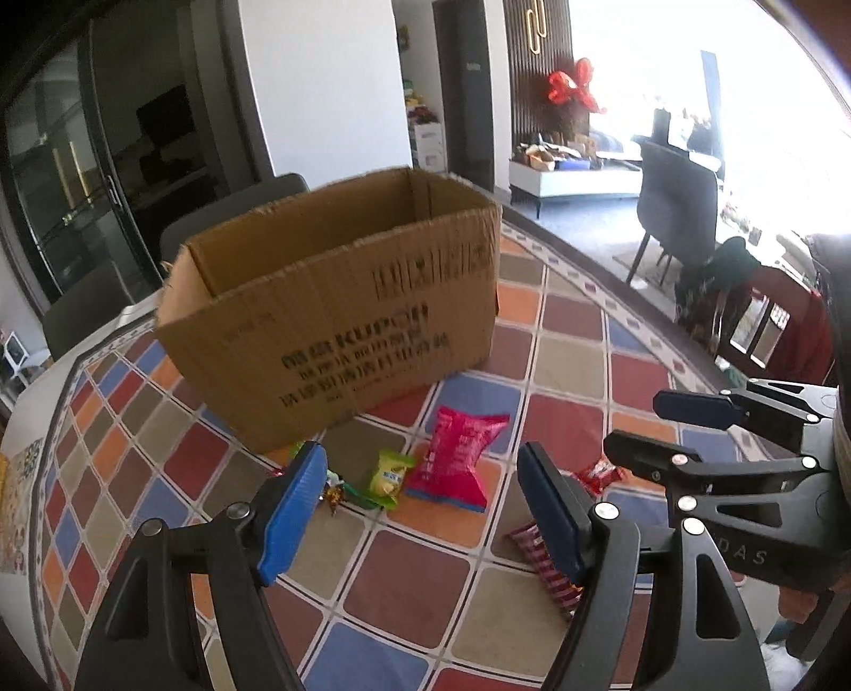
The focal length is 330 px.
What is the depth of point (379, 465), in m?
0.22
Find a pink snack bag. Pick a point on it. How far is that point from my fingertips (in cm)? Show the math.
Where the fingertips would meet: at (420, 447), depth: about 13.1 cm
Pink snack bag: at (452, 457), depth: about 20.7 cm
Ahead = object depth - fingertip depth = 20.7 - 13.1 = 7.6 cm
Right of the fingertips: about 2.1 cm
Down from the fingertips: about 2.8 cm
Total distance = sqrt(ahead^2 + right^2 + down^2) = sqrt(7.6^2 + 2.1^2 + 2.8^2) = 8.4 cm
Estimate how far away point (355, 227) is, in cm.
29.5
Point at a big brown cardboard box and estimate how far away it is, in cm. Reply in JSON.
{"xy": [341, 314], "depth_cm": 18.9}
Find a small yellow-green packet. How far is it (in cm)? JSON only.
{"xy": [391, 476], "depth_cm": 21.5}
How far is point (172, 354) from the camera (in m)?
0.15
